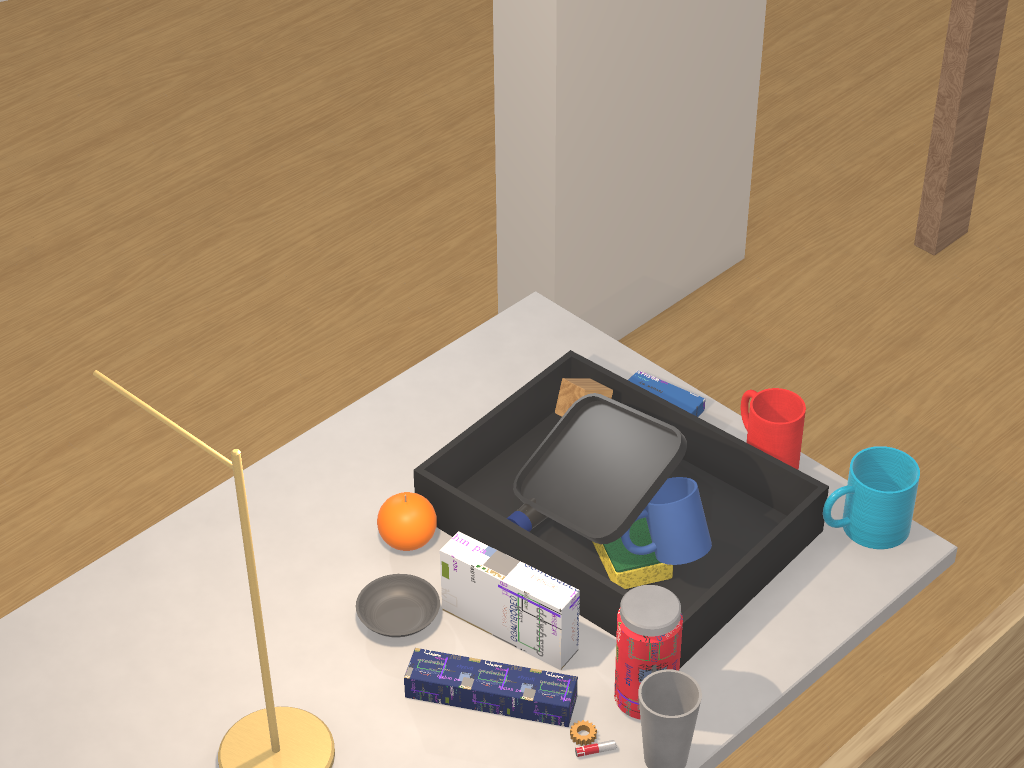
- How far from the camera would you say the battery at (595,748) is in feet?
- 6.9 ft
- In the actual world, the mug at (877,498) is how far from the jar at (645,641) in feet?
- 1.3 ft
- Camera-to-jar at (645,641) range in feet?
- 6.7 ft
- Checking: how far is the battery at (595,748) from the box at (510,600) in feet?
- 0.6 ft
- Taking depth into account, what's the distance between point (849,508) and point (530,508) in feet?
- 1.3 ft
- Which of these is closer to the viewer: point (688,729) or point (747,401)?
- point (688,729)
